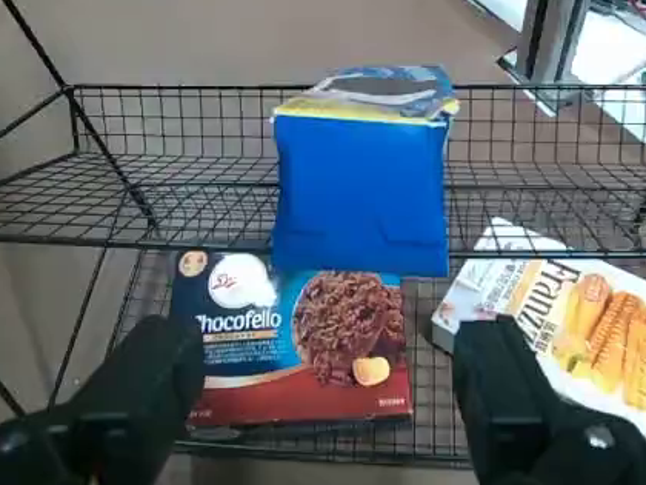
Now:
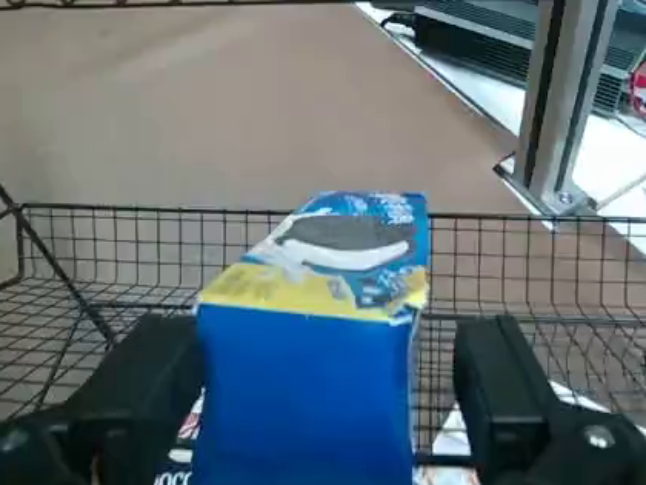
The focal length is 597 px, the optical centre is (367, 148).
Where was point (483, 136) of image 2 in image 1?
[487, 33]
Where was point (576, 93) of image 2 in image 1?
out of view
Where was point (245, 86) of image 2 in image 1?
out of view
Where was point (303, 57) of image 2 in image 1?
out of view
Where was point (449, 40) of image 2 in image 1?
out of view
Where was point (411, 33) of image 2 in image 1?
out of view
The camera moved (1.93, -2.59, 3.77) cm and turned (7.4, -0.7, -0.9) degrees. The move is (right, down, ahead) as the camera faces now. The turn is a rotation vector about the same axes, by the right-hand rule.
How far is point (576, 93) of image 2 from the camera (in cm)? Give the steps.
In image 1: out of view, so can't triangulate
Estimated depth ~ 45.3 cm
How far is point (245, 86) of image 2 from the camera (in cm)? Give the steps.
In image 1: out of view, so can't triangulate
Estimated depth ~ 68.6 cm
